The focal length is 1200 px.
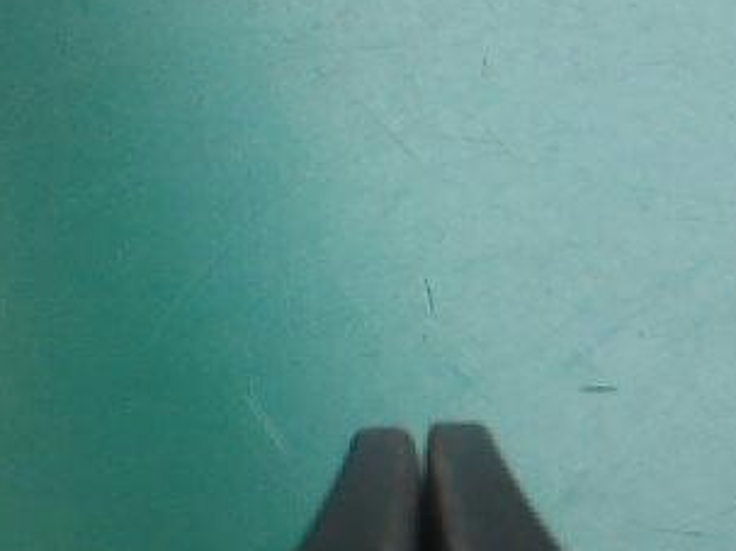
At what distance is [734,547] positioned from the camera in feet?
0.956

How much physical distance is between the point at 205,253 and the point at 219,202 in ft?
0.050

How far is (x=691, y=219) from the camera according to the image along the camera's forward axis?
0.317 metres

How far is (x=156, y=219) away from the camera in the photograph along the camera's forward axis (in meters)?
0.334

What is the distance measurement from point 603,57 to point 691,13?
2.9cm

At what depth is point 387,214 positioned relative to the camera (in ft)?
1.074

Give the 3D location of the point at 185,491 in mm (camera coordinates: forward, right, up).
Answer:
(311, -46, -55)

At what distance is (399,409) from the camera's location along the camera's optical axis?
0.311 m

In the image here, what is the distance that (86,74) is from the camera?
0.351 m

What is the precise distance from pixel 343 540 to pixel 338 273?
9.06 inches

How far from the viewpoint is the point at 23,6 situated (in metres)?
0.361

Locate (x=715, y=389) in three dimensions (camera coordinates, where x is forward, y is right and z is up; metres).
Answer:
(0.303, 0.088, -0.029)

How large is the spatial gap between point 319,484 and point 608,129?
0.123 meters

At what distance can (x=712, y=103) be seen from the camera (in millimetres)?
326

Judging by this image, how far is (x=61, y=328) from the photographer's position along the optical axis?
1.076 feet

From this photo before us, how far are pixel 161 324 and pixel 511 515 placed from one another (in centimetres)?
23.7

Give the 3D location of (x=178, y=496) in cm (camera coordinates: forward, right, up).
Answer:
(31.1, -4.8, -5.6)

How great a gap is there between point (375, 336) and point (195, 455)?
0.055 metres
